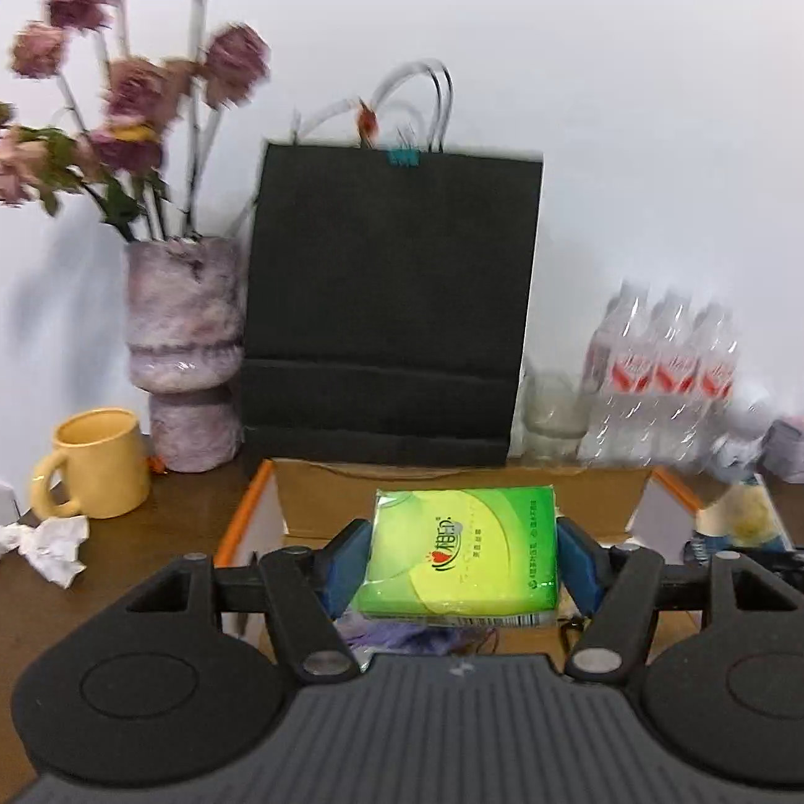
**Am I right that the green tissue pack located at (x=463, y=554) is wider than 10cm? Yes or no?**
no

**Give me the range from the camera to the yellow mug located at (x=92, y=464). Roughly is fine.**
Approximately 0.31m.

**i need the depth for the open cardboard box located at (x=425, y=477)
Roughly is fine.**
The camera is 0.36m from the open cardboard box located at (x=425, y=477).

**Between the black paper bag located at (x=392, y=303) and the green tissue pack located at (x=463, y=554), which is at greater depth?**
The farther one is the black paper bag.

